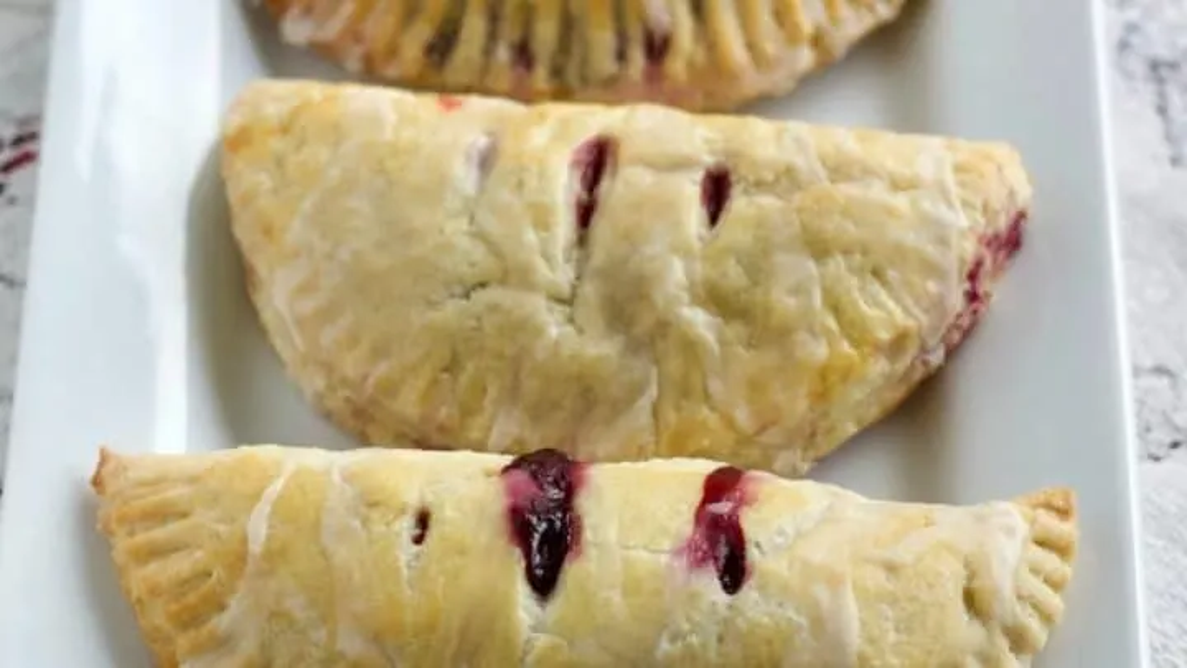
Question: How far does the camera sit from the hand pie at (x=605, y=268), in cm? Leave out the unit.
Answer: 47.3

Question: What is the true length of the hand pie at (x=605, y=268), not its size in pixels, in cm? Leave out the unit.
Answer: 12.8

